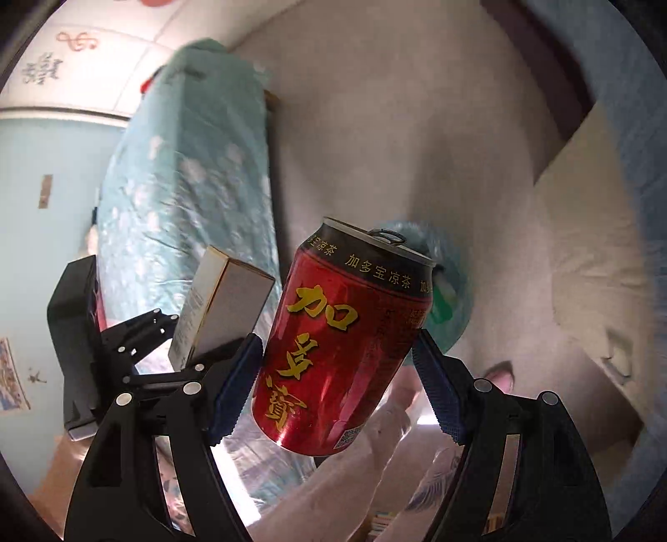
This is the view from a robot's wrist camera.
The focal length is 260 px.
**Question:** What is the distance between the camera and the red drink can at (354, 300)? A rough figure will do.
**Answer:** Close to 3 inches.

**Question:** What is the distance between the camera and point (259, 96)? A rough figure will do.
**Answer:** Close to 28 inches.

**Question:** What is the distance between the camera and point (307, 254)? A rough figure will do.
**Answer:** Close to 4 inches.

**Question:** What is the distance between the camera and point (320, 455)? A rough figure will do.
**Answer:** Close to 4 inches.

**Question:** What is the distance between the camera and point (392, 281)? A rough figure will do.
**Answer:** Close to 3 inches.

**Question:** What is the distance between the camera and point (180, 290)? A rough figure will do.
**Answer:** Close to 19 inches.

